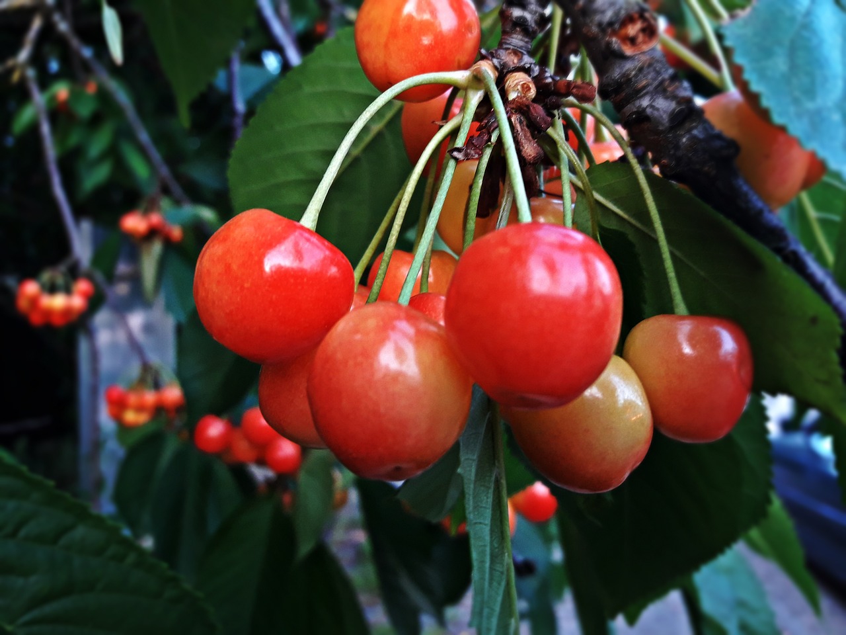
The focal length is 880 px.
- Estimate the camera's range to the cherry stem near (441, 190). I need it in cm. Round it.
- around 12 cm
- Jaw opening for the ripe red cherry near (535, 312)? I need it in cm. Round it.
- around 2 cm
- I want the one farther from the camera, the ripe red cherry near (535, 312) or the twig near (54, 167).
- the twig
